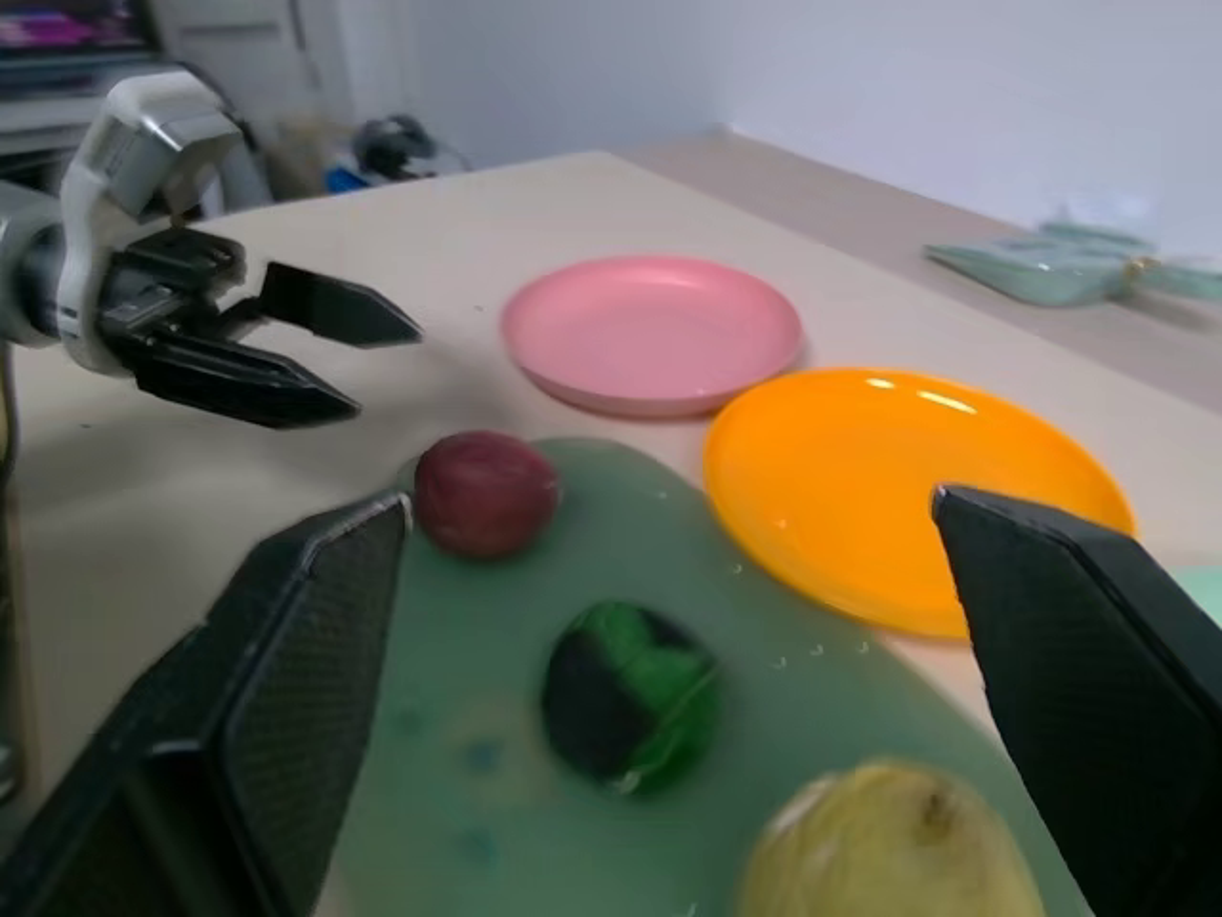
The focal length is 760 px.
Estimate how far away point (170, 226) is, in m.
0.303
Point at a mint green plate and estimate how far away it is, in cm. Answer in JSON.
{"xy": [468, 822], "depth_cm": 24.7}
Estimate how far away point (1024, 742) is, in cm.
8.0
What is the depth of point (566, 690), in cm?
23.2
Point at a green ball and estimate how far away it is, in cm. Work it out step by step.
Position in the image: (631, 686)
Endpoints: (551, 660), (711, 740)
Size in pixels = sqrt((711 - 551)^2 + (740 - 660)^2) = 179 px
Actual size ≈ 5.6 cm
Depth = focal length * actual size / size in pixels = 760 * 5.6 / 179 = 23.8 cm
